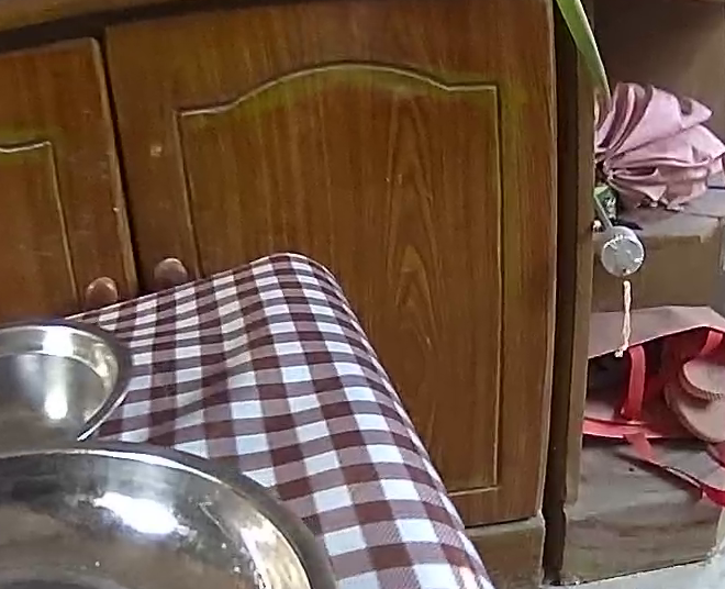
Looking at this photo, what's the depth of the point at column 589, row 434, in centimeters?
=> 99.4 centimeters
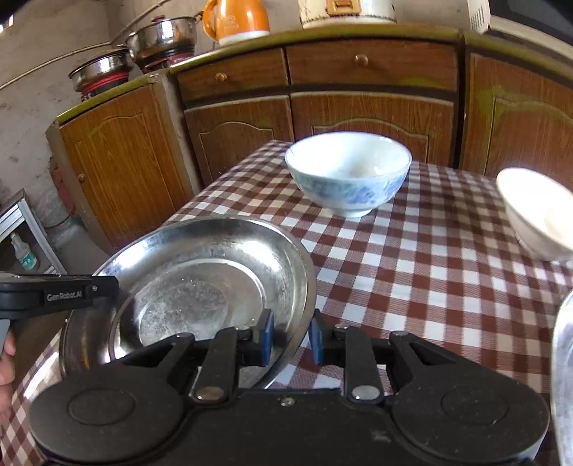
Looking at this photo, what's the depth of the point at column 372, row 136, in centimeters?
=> 28.5 centimeters
